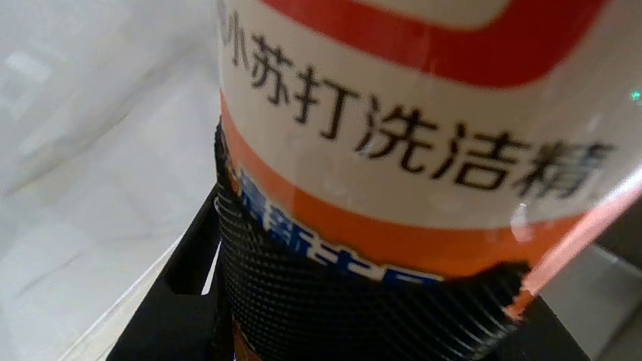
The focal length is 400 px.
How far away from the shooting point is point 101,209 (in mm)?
462

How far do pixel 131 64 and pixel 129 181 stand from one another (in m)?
0.142

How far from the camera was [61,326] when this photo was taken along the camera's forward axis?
1.648ft

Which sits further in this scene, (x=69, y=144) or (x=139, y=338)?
(x=69, y=144)

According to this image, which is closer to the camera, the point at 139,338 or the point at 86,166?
the point at 139,338

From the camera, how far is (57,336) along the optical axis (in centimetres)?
50.7

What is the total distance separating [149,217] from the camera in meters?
0.520

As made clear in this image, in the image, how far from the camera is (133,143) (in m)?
0.452

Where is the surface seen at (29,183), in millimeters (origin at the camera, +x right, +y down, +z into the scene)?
(-298, 3, 387)

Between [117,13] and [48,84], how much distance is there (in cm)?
9.3

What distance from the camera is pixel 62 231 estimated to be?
0.439 m

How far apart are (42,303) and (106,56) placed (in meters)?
0.316

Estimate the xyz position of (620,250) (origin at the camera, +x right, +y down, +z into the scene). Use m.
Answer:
(0.371, 0.088, 0.520)

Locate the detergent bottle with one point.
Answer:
(409,128)

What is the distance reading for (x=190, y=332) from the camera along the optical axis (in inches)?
3.01

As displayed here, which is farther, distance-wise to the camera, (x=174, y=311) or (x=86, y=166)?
(x=86, y=166)

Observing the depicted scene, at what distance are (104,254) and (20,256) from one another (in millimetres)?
97

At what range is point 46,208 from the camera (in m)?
0.412
